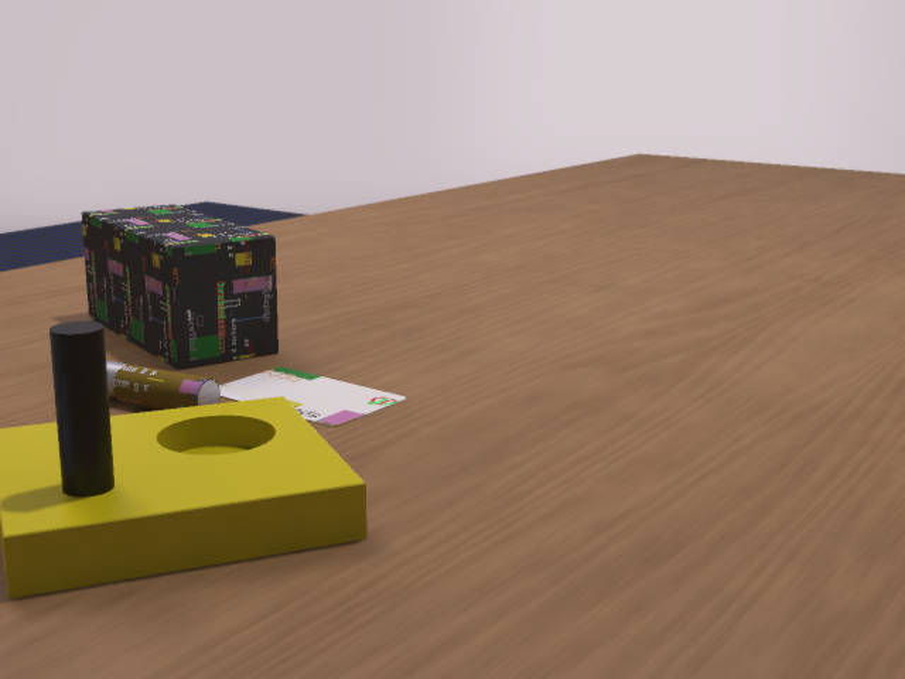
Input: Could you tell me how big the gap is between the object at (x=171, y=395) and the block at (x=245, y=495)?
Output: 40 mm
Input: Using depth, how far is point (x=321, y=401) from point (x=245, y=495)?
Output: 168 mm
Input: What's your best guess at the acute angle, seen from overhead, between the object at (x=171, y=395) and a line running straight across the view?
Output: 26 degrees
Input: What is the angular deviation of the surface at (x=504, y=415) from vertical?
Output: 90 degrees
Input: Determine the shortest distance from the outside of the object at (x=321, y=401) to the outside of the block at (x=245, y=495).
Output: 27 mm
